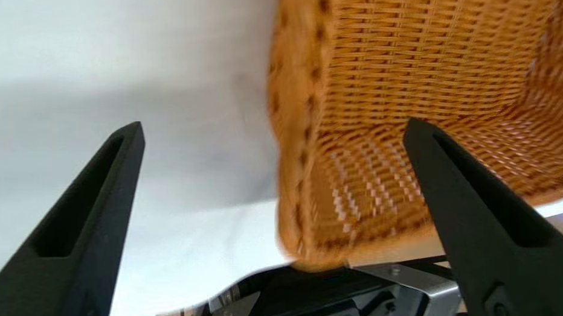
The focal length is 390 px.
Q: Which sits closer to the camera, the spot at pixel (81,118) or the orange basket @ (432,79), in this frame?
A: The spot at pixel (81,118) is in front.
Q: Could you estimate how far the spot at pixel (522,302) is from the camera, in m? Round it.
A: That's 0.08 m.
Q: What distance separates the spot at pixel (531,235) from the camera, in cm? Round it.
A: Somewhere near 9 cm.
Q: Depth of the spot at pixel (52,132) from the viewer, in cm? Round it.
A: 20 cm.
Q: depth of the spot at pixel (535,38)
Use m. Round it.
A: 0.30 m, roughly.
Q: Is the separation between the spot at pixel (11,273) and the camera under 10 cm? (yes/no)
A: Yes
